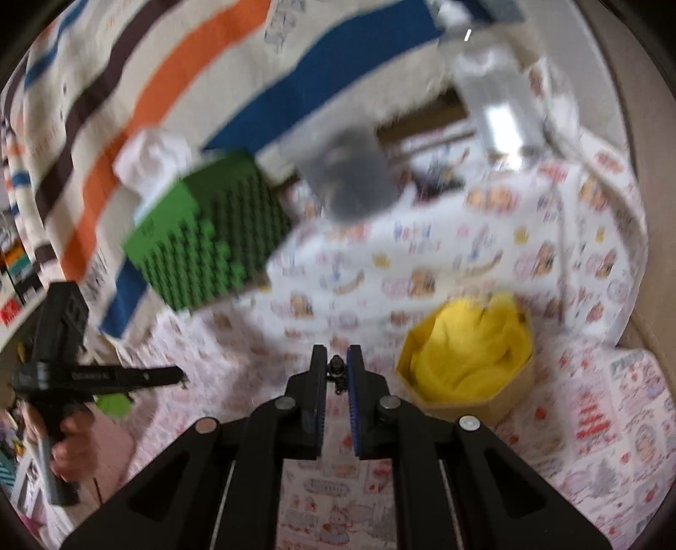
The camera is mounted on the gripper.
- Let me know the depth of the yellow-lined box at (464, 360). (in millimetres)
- Its depth is about 206 millimetres.
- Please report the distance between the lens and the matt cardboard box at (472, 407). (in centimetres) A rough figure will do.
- 14 centimetres.
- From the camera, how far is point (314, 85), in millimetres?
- It's about 224 millimetres away.
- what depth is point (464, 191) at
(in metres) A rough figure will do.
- Its depth is about 0.18 metres.
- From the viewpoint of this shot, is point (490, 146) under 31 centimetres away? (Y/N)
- Y
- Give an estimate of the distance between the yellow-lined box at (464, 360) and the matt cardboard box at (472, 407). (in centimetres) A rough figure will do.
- It's about 7 centimetres.
